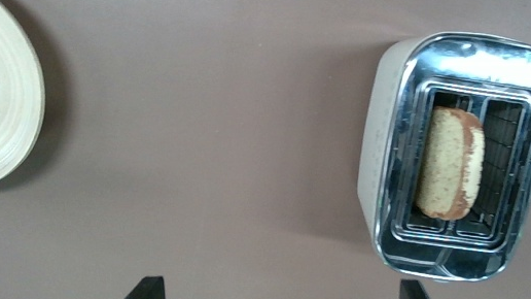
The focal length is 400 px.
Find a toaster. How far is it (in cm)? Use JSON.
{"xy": [498, 78], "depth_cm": 37.0}
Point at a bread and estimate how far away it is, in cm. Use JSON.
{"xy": [450, 171], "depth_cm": 36.7}
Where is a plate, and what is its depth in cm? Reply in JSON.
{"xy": [11, 71], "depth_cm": 52.0}
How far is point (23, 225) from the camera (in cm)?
59.6
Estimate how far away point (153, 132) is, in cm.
56.6
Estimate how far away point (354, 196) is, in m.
0.58
